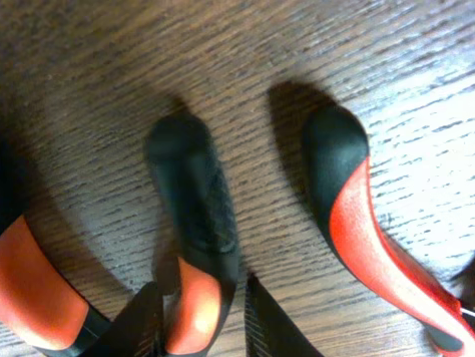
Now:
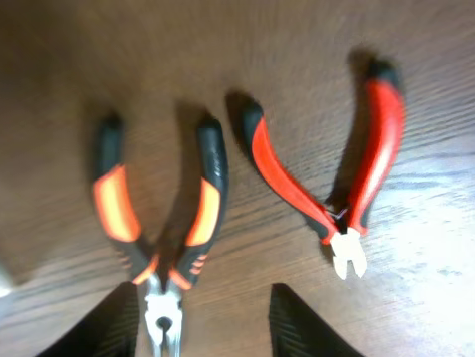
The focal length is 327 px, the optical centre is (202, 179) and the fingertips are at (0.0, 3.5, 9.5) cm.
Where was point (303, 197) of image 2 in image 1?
[420, 294]
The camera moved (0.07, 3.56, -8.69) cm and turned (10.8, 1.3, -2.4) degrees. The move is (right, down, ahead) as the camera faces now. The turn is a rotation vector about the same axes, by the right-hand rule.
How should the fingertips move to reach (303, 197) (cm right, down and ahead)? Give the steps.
Same point in image 1: (420, 294)
Lens distortion: small
Without the rotation = (420, 294) rotated by (-10.8, -1.3, 2.4) degrees = (422, 377)
Parallax in y = 377 - 197 = 180 px
Pixels from centre = 377 - 179 = 198 px
Depth = (focal length × move down - pixels from centre × move ahead) / parallax = (327 × 3.56 - 198 × (-8.69)) / 180 = (1164.12 - (-1720.62)) / 180 = 2884.74 / 180 = 16.0 cm
Right of the camera = (x - centre x) × depth / focal length = (303 - 202) × 16.0 / 327 = 4.9 cm
Down from the camera = (y - centre y) × depth / focal length = (197 - 179) × 16.0 / 327 = 0.9 cm
From the fingertips = (right, down, depth) - fingertips = (4.9, 0.9, 16.0) - (0.0, 3.5, 9.5) = (4.9, -2.6, 6.5) cm
Would closing now pinch that exact spot? no
